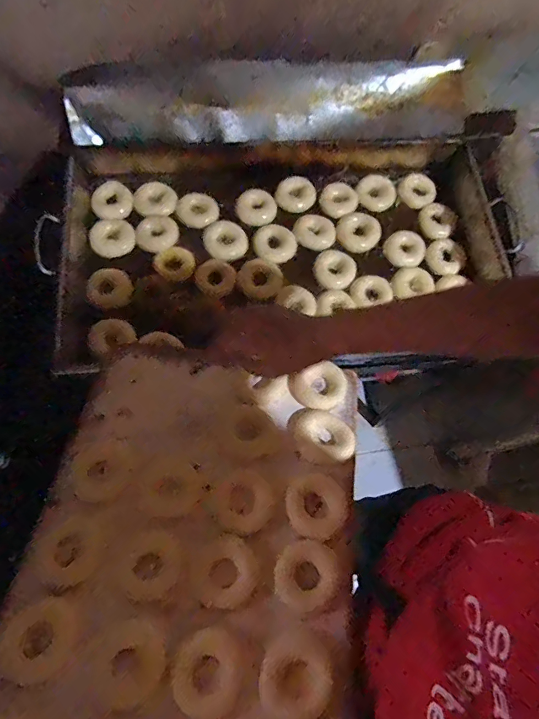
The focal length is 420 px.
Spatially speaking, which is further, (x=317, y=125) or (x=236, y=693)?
(x=317, y=125)

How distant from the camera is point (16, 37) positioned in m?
0.759

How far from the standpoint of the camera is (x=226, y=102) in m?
0.881

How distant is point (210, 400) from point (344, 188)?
61.6cm

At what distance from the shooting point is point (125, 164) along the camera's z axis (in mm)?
935

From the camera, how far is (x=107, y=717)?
1.446ft

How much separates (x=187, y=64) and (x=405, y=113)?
0.473m

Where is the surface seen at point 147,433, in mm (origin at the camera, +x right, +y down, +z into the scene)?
(-183, 111, 625)

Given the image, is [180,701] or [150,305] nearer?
[180,701]

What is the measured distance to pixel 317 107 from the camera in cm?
90.9

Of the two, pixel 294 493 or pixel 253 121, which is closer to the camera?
pixel 294 493

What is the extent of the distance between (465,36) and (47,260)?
962mm

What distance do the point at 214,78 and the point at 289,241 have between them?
359mm

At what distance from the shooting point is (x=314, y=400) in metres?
0.646

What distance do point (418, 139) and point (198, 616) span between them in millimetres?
1004

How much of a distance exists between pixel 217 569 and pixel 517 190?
0.971 m

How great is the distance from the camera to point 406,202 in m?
0.964

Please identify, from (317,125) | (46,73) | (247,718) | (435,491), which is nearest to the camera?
(247,718)

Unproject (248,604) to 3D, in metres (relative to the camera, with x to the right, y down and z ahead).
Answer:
(-0.025, 0.296, 0.503)

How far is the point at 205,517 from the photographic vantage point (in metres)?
0.561

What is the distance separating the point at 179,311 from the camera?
830 millimetres

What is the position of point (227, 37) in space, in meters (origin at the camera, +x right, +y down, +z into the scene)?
(-0.081, -0.628, 0.812)

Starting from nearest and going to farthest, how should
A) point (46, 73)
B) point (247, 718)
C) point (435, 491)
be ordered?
point (247, 718)
point (435, 491)
point (46, 73)
